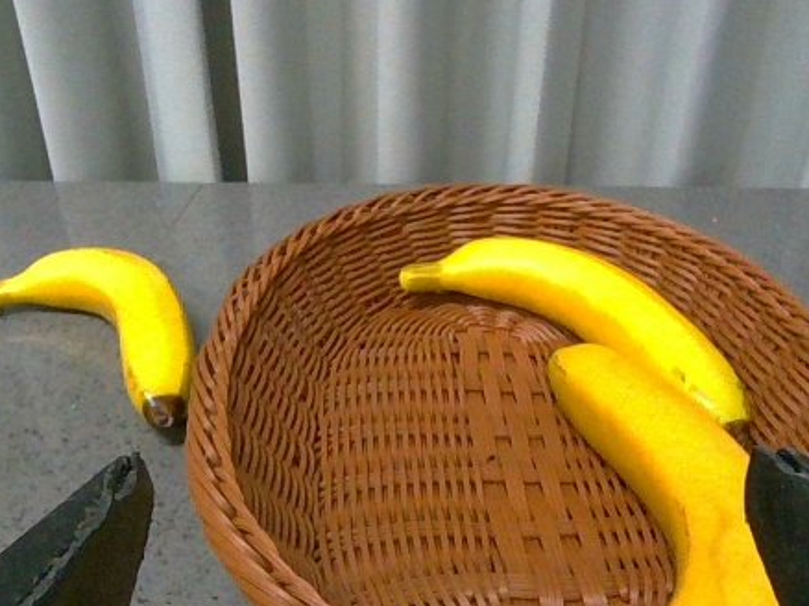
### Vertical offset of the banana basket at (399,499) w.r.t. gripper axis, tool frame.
Down 14.6 centimetres

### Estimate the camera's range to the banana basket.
29.5 centimetres

